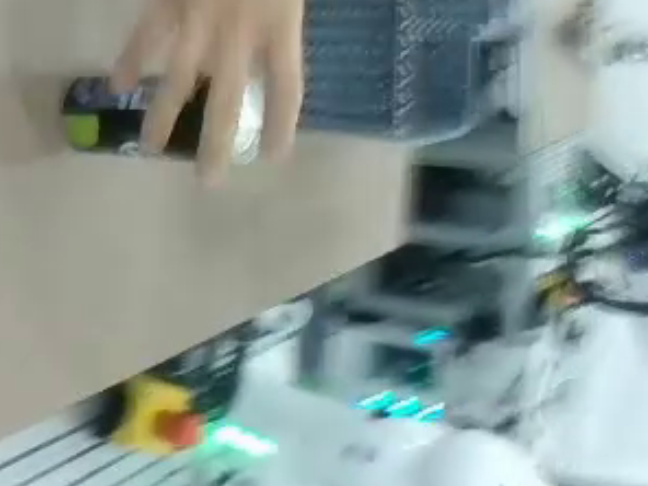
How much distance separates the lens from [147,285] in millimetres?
632

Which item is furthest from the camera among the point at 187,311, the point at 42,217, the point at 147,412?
the point at 147,412

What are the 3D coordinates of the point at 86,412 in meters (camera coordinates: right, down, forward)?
(-0.246, 0.175, 0.783)

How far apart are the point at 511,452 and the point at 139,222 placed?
47.3cm

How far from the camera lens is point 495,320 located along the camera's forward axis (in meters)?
2.89

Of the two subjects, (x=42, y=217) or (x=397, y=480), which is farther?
(x=397, y=480)

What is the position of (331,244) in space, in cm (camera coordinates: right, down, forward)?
(0.9, 0.1, 91.4)

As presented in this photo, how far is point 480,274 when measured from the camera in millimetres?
2970

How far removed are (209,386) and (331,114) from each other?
0.39m

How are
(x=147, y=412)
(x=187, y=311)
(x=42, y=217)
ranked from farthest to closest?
1. (x=147, y=412)
2. (x=187, y=311)
3. (x=42, y=217)

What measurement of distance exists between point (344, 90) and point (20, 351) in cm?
39.4

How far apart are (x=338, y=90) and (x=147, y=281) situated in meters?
0.27

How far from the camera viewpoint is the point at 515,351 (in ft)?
9.65

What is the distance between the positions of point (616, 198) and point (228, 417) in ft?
1.77

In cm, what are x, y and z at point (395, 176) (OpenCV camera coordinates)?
(9.6, -9.0, 105.6)

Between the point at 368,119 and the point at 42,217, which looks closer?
the point at 42,217

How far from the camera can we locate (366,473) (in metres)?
0.89

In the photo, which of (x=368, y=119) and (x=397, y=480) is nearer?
(x=368, y=119)

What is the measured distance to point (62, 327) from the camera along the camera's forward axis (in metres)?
0.55

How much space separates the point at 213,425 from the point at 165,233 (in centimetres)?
38.9

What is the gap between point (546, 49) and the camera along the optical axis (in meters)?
2.33

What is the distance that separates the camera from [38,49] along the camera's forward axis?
498 mm

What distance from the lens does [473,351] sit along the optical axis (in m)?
3.03
